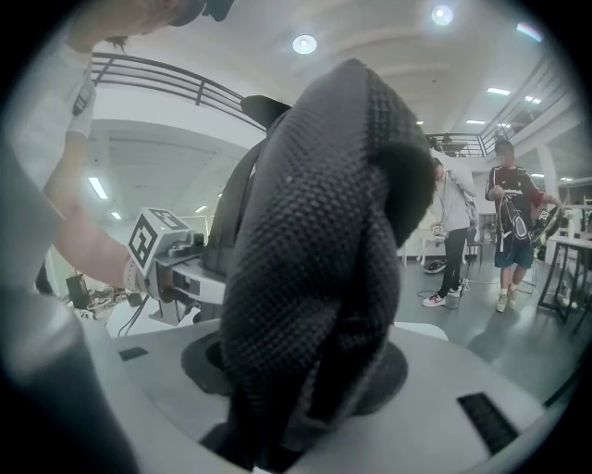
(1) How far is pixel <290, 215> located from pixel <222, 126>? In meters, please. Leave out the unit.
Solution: 2.284
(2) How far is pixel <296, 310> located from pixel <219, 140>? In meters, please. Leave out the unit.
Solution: 2.230
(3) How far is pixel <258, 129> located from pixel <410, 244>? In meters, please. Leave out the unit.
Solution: 3.362
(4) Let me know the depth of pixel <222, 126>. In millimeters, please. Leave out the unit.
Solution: 1463
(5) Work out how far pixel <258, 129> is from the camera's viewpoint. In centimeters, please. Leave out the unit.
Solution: 187.1
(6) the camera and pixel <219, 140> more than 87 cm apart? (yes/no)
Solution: yes
